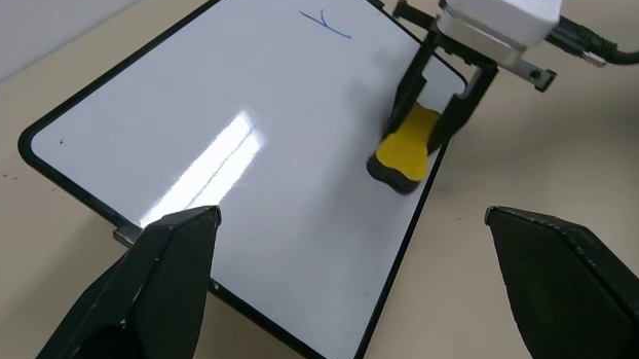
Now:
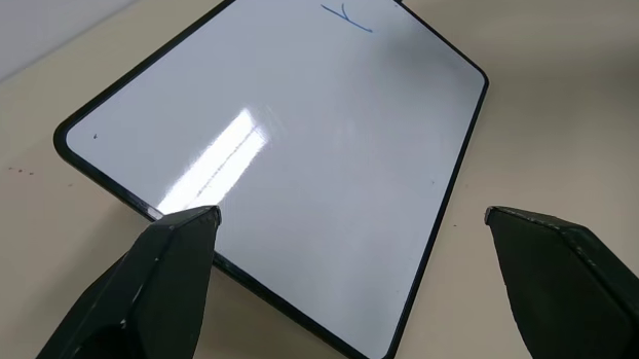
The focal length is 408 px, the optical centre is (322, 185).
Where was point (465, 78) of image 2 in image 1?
[445, 84]
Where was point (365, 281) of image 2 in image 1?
[333, 287]
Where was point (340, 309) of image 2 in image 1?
[307, 315]
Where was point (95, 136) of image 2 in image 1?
[61, 141]
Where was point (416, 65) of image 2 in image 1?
[395, 71]
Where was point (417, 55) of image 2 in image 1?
[397, 61]
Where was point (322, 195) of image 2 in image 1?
[292, 201]
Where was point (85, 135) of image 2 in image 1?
[52, 140]
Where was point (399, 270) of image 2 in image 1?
[369, 276]
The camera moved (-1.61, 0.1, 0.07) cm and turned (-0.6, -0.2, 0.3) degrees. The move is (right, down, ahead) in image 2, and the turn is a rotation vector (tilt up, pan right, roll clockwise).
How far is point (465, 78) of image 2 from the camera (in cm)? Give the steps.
Same point in image 1: (445, 84)
Lens distortion: small
Corrected for the turn = (445, 84) rotated by (0.6, 0.2, -0.3) degrees = (446, 79)
Shift in x = 446 - 465 = -19 px
Pixels from centre = 446 - 322 = 124 px
Depth = (focal length · move right - pixels from centre · move ahead) / shift = (408 · (-1.61) - 124 · 0.07) / (-19) = (-656.88 - 8.68) / (-19) = -665.56 / (-19) = 35.0 cm
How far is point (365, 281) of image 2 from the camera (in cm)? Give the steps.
Same point in image 1: (333, 287)
Lens distortion: small
Corrected for the turn = (333, 287) rotated by (0.6, 0.2, -0.3) degrees = (335, 282)
Shift in x = 335 - 365 = -30 px
Pixels from centre = 335 - 322 = 13 px
Depth = (focal length · move right - pixels from centre · move ahead) / shift = (408 · (-1.61) - 13 · 0.07) / (-30) = (-656.88 - 0.91) / (-30) = -657.79 / (-30) = 21.9 cm
